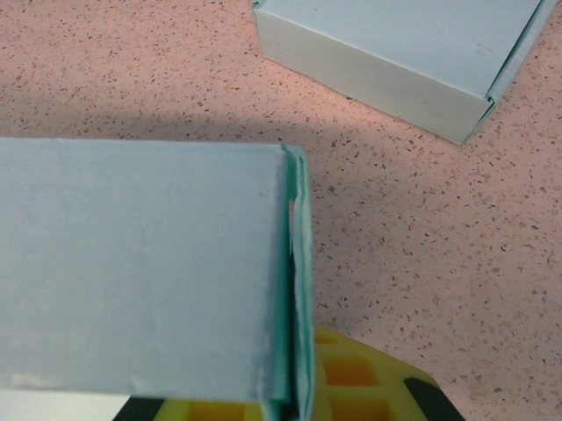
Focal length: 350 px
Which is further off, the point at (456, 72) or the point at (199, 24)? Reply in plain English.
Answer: Given the point at (456, 72) and the point at (199, 24), the farther one from the lens is the point at (199, 24).
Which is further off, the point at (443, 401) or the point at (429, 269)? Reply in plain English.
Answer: Given the point at (443, 401) and the point at (429, 269), the farther one from the lens is the point at (429, 269).
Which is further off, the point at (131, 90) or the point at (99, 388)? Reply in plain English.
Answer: Given the point at (131, 90) and the point at (99, 388), the farther one from the lens is the point at (131, 90).
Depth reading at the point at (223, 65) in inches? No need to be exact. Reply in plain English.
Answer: The point at (223, 65) lies at roughly 10 inches from the camera.
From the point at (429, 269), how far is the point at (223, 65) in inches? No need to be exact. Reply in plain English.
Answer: The direct distance between the point at (429, 269) and the point at (223, 65) works out to 8 inches.
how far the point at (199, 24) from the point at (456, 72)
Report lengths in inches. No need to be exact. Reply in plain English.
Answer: The real-world distance between the point at (199, 24) and the point at (456, 72) is approximately 8 inches.
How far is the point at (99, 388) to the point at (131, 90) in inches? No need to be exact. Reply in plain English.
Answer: The Euclidean distance from the point at (99, 388) to the point at (131, 90) measures 10 inches.
